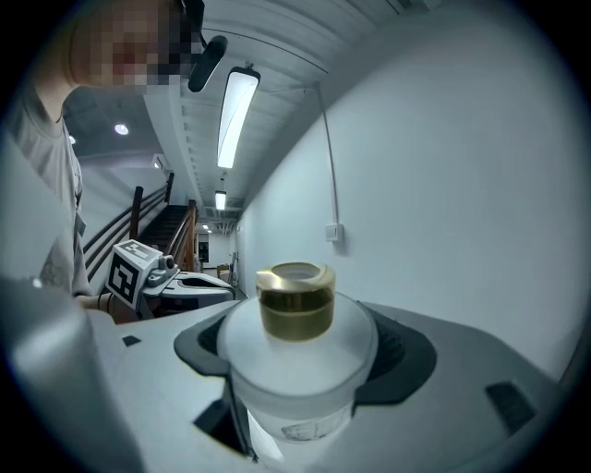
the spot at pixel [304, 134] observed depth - 1.01 meters
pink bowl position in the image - not found
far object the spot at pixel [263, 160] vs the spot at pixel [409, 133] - the spot at pixel [263, 160]
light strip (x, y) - [235, 115]
